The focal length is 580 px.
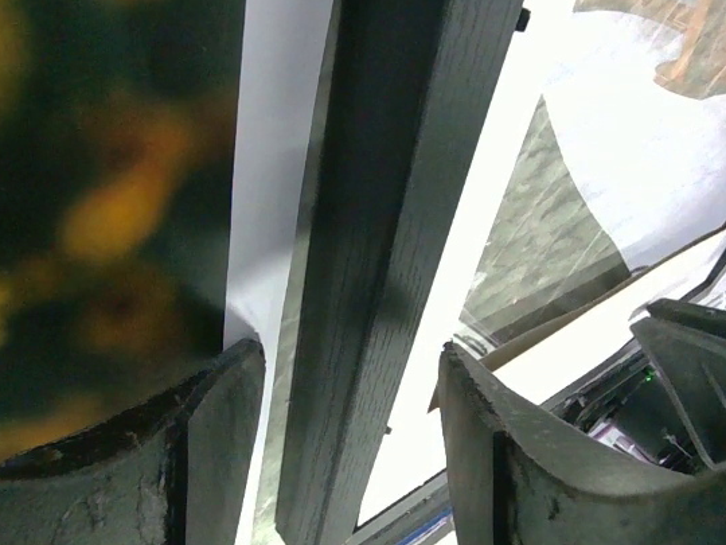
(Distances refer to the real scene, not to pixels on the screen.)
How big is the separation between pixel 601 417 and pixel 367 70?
0.498 metres

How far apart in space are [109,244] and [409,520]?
31.7 centimetres

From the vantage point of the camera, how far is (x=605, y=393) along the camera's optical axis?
491mm

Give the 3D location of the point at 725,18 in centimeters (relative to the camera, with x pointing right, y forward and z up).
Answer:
(13.1, 20.8, 9.2)

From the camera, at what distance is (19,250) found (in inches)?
3.73

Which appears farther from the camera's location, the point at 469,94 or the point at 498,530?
the point at 469,94

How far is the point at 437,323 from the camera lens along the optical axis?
0.158 meters

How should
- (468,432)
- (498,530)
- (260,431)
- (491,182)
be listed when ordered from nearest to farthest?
(498,530) < (468,432) < (491,182) < (260,431)

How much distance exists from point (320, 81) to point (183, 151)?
2.9 centimetres

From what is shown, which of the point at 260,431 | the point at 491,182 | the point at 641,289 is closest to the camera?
the point at 491,182

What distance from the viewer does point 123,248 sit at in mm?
107

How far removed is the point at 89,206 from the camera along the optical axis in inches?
3.84

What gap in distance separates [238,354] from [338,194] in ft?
0.136

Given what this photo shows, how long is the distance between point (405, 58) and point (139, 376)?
88mm

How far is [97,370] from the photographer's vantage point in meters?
0.121

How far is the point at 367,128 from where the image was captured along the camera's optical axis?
111 millimetres

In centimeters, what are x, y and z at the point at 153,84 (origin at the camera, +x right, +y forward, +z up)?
(-3.3, 9.2, 3.0)

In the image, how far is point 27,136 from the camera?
0.279 feet

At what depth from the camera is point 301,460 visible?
7.41 inches

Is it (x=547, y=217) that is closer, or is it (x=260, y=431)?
(x=260, y=431)

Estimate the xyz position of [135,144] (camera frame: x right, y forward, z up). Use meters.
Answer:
(-0.037, 0.096, 0.021)

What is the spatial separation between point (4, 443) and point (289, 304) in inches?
2.68

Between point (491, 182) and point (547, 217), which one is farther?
point (547, 217)
